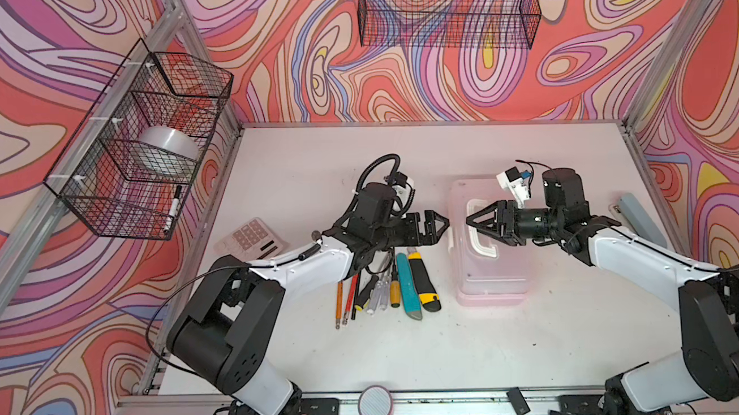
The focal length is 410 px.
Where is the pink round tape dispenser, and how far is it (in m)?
(376, 406), 0.715 m
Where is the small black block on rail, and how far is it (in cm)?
(520, 406), 76.1 cm
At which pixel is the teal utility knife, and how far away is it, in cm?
(411, 300), 88.9 cm
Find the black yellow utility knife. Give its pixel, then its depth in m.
(427, 295), 0.889 m
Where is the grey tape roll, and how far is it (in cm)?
(165, 138), 75.5 cm
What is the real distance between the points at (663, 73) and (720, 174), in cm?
34.7
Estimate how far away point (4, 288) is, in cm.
53.9
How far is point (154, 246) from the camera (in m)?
0.89
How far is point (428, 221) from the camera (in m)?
0.80
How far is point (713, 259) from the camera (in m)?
0.94
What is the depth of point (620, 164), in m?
1.17
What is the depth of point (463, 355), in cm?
82.8
